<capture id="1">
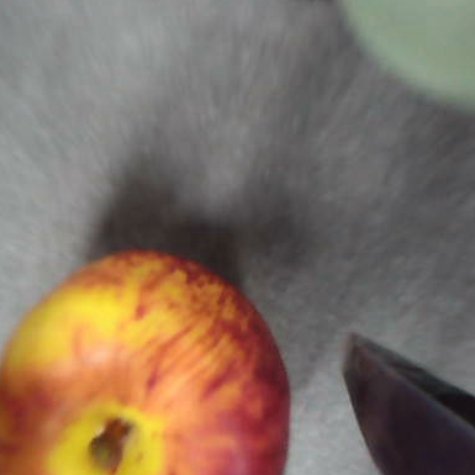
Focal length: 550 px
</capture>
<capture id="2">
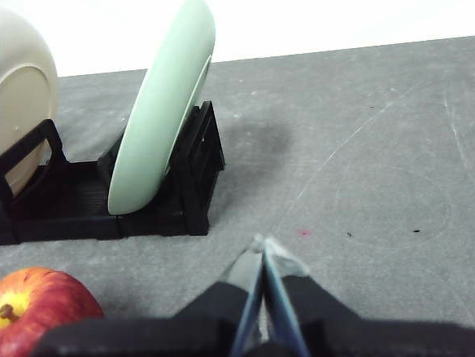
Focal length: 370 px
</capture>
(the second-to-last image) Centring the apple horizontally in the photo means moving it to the right.
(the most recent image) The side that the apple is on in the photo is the left.
